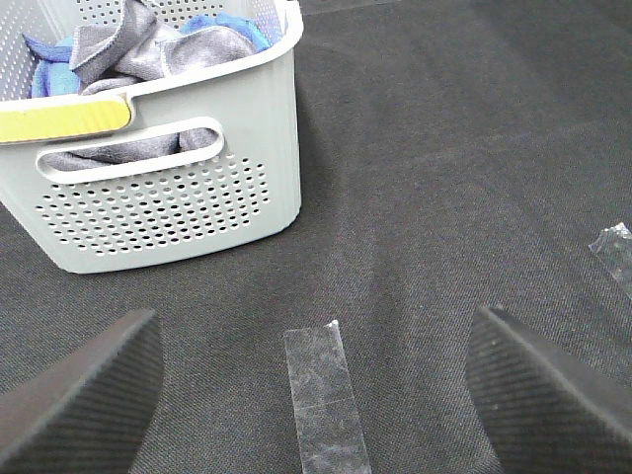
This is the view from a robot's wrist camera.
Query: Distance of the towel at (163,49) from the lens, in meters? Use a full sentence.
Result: From the lens, the towel at (163,49) is about 0.448 m away.
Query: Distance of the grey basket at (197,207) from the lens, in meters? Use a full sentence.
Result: From the lens, the grey basket at (197,207) is about 0.387 m away.
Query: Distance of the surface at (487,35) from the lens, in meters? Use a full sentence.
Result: From the lens, the surface at (487,35) is about 0.662 m away.
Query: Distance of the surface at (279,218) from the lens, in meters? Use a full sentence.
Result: From the lens, the surface at (279,218) is about 0.437 m away.
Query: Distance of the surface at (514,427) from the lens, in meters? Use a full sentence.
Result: From the lens, the surface at (514,427) is about 0.098 m away.
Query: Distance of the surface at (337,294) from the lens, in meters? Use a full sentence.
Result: From the lens, the surface at (337,294) is about 0.412 m away.
